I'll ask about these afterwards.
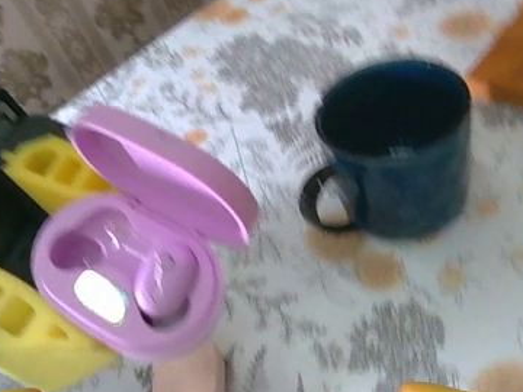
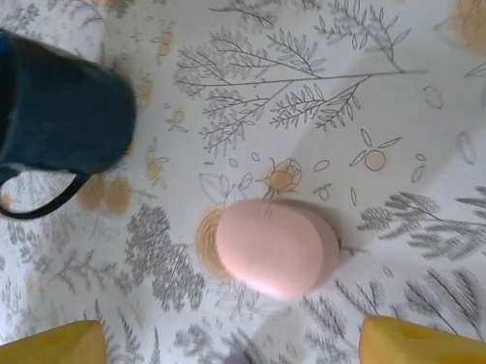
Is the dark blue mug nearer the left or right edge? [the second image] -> Left.
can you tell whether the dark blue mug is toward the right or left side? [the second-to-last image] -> Right.
